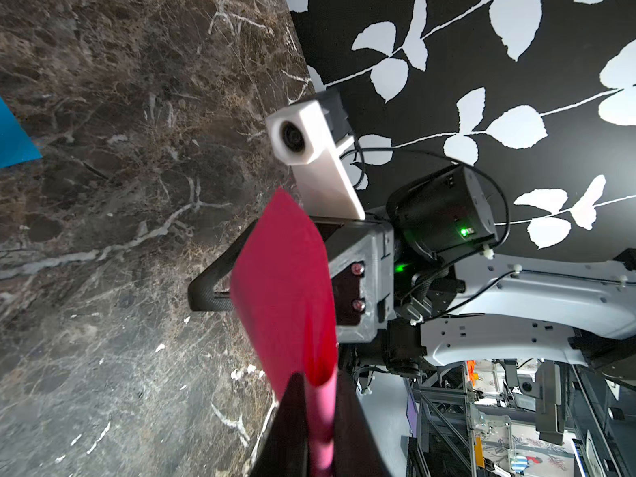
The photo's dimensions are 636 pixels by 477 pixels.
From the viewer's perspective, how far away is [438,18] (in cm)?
50.1

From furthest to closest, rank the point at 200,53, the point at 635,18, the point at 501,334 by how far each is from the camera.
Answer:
the point at 635,18
the point at 501,334
the point at 200,53

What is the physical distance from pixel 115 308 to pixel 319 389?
19.4 cm

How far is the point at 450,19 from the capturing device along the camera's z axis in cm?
49.6

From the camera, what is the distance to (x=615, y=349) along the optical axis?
0.278 m

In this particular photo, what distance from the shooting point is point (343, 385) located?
0.285 feet

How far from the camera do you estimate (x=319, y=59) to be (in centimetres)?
60.5

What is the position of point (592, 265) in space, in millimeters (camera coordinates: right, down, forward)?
(271, 25, 264)

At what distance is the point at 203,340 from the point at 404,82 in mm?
586

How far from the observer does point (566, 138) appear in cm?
52.1

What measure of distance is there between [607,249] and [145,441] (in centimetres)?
86.8

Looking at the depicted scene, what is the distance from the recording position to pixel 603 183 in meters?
0.537

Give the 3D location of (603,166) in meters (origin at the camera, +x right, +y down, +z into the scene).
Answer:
(0.564, -0.133, 0.523)

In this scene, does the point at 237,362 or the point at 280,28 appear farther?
the point at 280,28

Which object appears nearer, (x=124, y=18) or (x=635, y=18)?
(x=124, y=18)

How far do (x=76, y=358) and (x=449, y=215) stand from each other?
261 mm

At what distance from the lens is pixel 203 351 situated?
256mm
